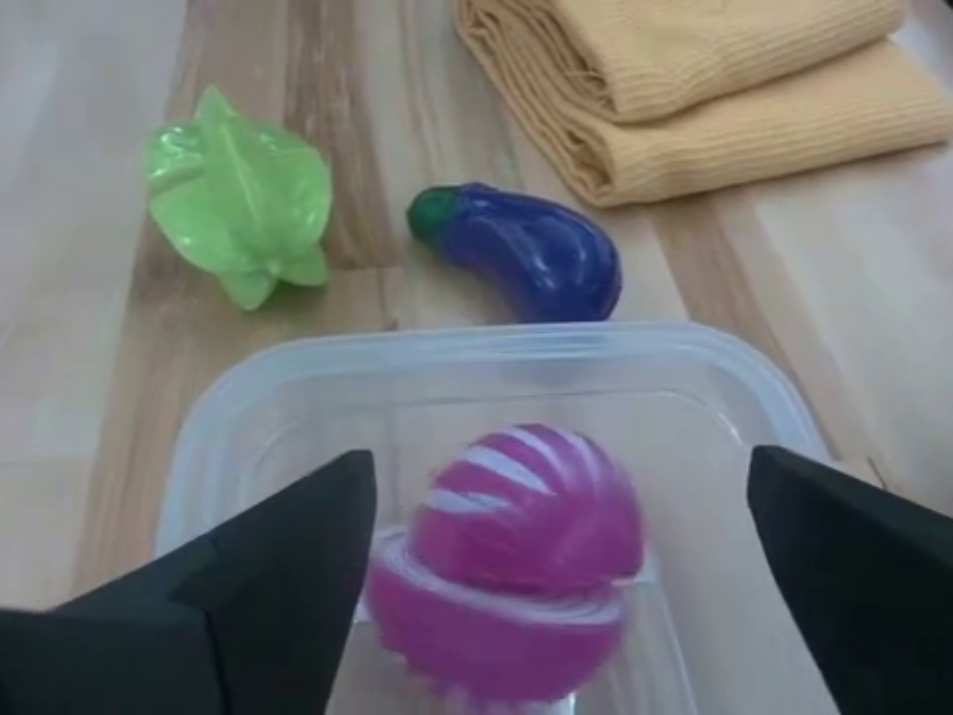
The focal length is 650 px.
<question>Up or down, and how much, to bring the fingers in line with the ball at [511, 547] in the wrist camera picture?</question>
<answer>0.018 m down.</answer>
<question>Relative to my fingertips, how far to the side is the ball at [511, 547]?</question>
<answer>0.009 m to the left.</answer>
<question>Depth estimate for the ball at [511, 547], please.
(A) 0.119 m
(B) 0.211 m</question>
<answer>(A)</answer>
